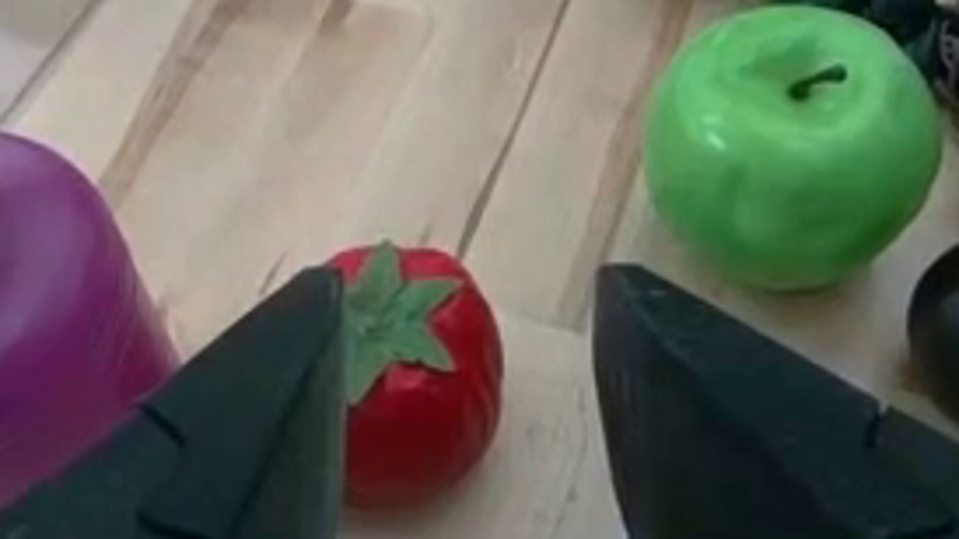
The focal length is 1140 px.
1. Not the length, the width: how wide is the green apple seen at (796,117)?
Close to 7.7 cm.
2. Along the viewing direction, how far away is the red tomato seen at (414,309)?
28.3 cm from the camera.
